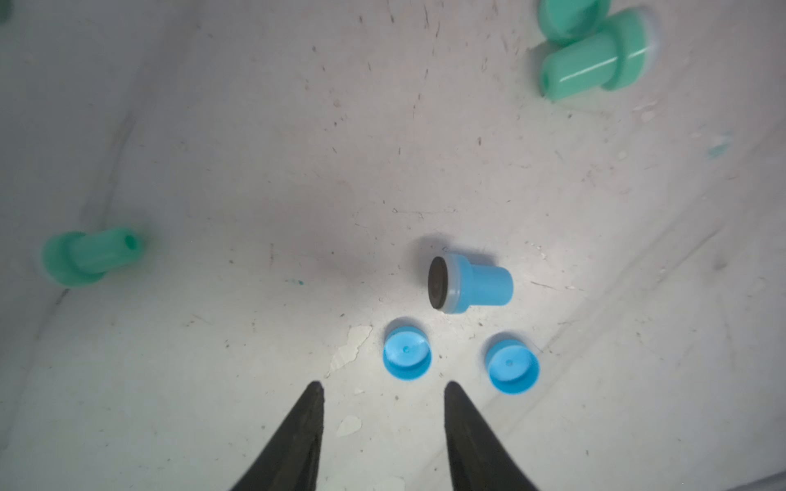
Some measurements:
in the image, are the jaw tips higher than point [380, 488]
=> yes
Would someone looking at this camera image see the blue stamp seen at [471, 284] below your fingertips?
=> no
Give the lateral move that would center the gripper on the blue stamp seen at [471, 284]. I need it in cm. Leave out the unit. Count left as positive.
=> -3.9
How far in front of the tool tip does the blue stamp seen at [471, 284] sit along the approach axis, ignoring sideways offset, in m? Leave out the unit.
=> 0.042
